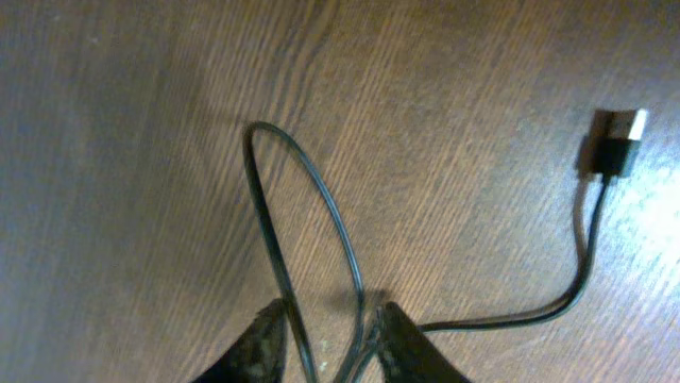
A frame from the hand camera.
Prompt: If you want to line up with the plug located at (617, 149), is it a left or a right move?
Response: I'd say right.

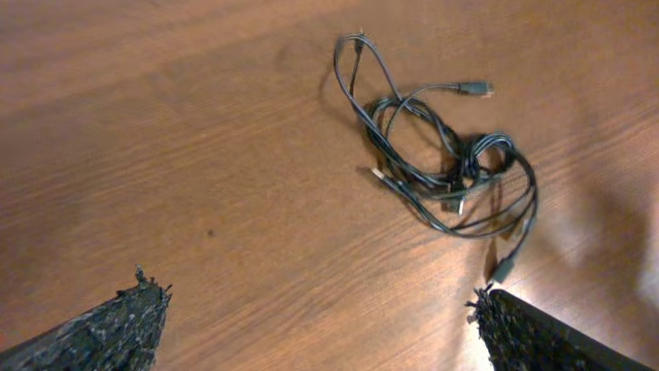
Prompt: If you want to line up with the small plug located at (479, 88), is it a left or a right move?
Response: I'd say right.

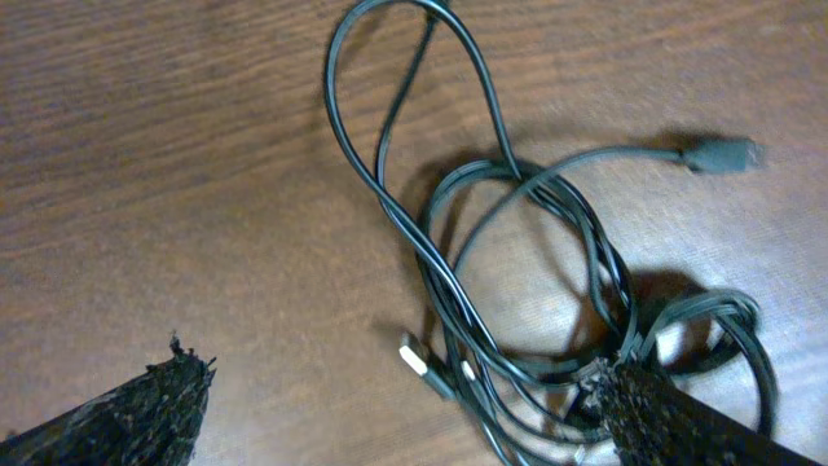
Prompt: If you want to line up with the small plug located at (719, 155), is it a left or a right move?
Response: I'd say right.

